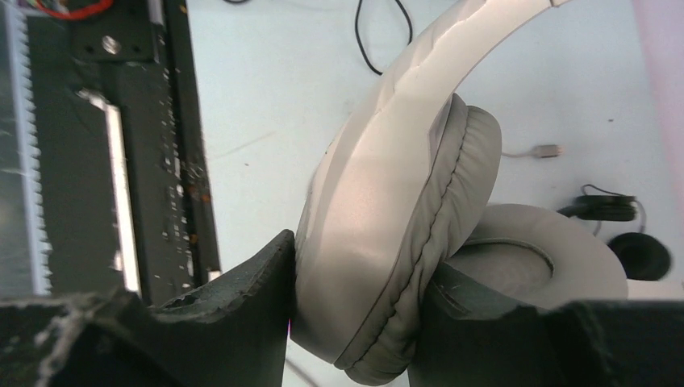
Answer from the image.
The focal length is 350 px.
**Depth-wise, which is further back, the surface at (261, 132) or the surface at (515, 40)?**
The surface at (515, 40).

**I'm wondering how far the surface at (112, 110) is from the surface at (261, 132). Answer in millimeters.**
145 mm.

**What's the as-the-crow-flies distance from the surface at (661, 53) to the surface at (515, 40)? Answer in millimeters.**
274 mm.

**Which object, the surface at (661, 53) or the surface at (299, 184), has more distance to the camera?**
The surface at (661, 53).

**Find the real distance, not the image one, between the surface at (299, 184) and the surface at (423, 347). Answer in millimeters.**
314 mm.

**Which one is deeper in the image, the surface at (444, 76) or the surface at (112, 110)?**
The surface at (112, 110).

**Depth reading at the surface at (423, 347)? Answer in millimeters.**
87 mm.

